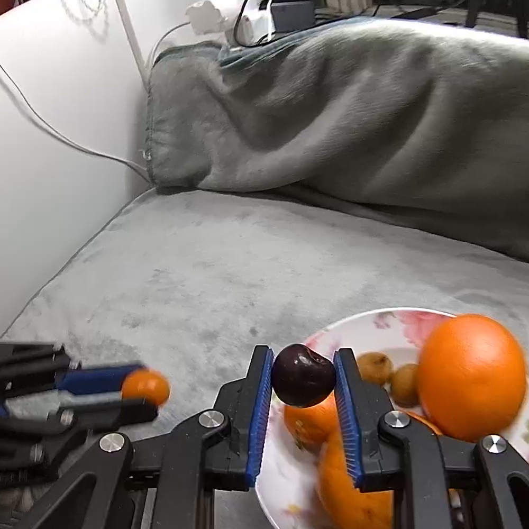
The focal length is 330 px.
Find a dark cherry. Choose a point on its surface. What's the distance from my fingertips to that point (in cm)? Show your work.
Where the fingertips would meet: at (301, 364), depth: about 12.9 cm
Dark cherry: at (303, 375), depth: about 11.3 cm
Ahead = object depth - fingertip depth = 11.3 - 12.9 = -1.6 cm
Right of the fingertips: about 0.0 cm
Down from the fingertips: about -0.1 cm
Straight-line distance = sqrt(ahead^2 + right^2 + down^2) = sqrt((-1.6)^2 + 0.0^2 + (-0.1)^2) = 1.6 cm
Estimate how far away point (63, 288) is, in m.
0.359
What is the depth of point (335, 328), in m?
0.219
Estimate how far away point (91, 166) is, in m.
0.401
